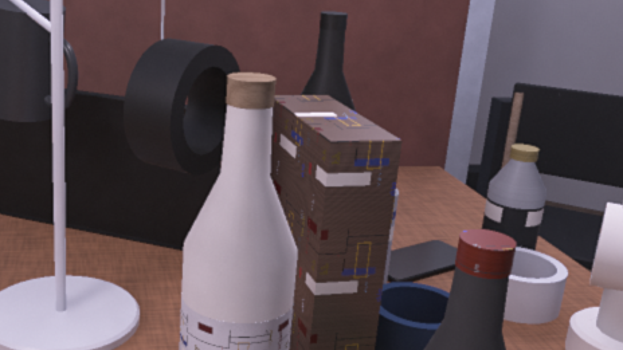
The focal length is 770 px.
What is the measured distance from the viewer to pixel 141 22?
3.826ft

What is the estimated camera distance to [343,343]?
69.4 cm

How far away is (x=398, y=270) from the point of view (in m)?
0.934

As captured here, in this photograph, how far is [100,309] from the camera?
29.64 inches

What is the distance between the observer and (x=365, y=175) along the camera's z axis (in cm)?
64.6

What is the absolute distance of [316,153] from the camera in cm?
65.5

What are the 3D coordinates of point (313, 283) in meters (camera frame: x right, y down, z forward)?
(0.001, 0.094, 0.669)

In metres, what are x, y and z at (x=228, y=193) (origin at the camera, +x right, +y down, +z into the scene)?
(-0.052, 0.012, 0.480)

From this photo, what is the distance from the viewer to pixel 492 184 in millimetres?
942

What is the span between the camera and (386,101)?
52.22 inches

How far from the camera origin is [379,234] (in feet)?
2.196
